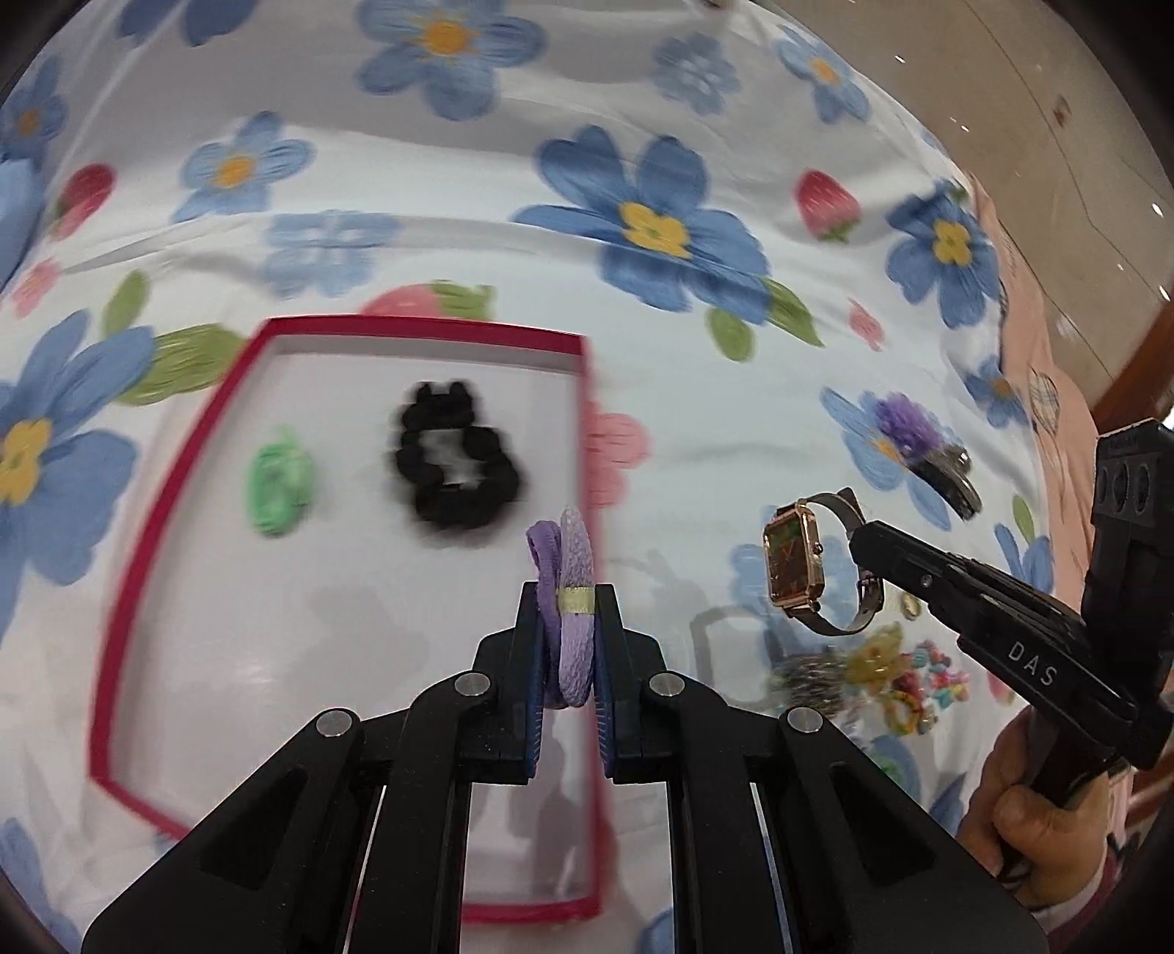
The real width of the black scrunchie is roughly 49 mm.
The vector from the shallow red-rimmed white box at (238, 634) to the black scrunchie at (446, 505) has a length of 115 mm.
